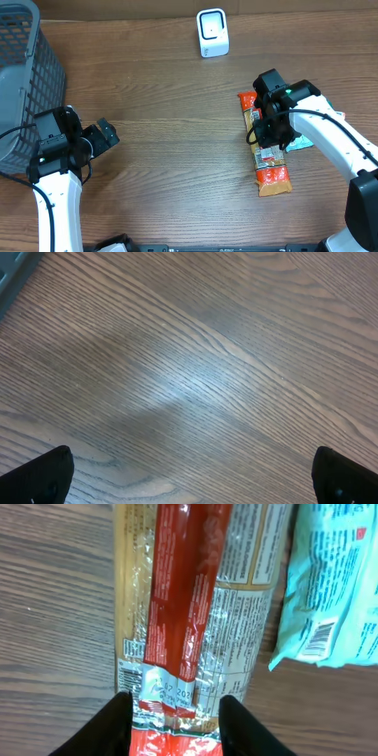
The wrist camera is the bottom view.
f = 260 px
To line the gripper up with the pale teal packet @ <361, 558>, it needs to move 0.086 meters to the right.
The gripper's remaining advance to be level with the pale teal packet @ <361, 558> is 0.048 meters.
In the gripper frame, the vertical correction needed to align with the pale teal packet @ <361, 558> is 0.045 meters up.
